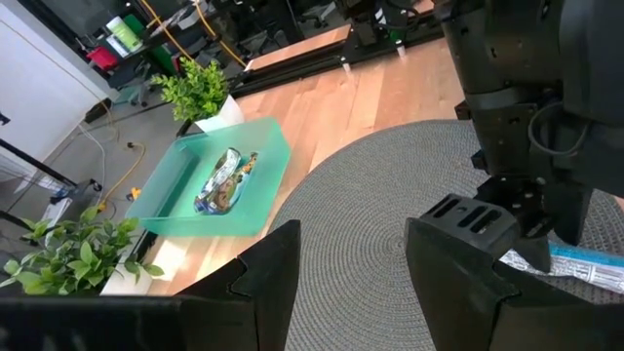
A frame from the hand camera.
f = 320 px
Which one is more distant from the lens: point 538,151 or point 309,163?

Probably point 309,163.

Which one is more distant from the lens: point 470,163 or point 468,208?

Probably point 470,163.

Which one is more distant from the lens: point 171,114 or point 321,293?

Probably point 171,114.

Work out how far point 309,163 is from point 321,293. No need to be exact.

They're about 21 cm apart.

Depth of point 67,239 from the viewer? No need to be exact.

42 cm or so.

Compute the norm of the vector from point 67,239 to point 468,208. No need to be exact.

Around 49 cm, point to point.

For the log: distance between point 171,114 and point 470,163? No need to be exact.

Estimated: 364 cm.

